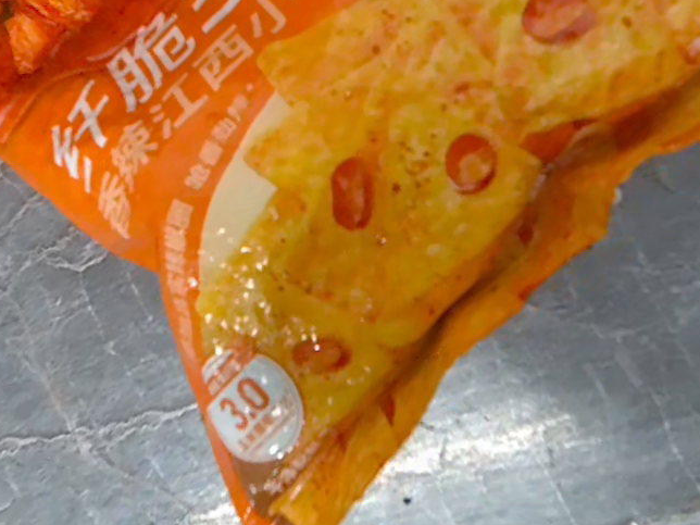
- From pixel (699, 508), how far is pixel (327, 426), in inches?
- Approx. 3.2 in
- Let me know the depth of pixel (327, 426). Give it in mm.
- Approx. 124 mm
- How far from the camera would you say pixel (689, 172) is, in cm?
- Approx. 14.3 cm
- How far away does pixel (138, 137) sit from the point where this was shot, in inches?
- Approx. 4.9 in
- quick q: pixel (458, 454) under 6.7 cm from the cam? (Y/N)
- N
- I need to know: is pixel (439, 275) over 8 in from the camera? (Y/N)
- N
